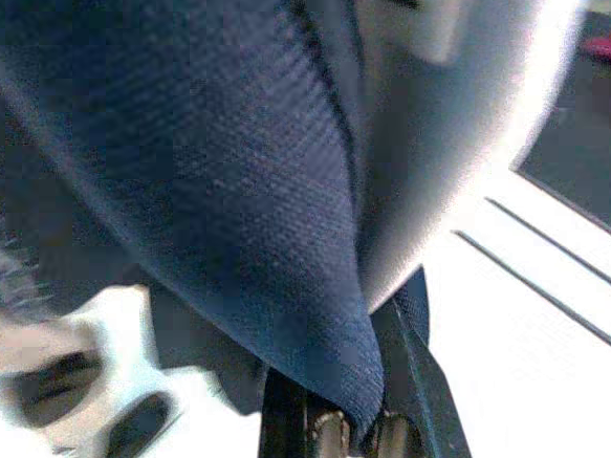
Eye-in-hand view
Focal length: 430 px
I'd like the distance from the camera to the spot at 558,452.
27.2 inches.

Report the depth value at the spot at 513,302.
32.2 inches.

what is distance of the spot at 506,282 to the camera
32.9 inches.

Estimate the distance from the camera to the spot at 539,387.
29.2 inches.

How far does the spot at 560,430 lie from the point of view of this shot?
27.9 inches.

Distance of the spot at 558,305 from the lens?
32.1 inches.

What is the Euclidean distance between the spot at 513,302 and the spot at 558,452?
10.2 inches.

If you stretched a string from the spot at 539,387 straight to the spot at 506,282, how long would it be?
7.8 inches.

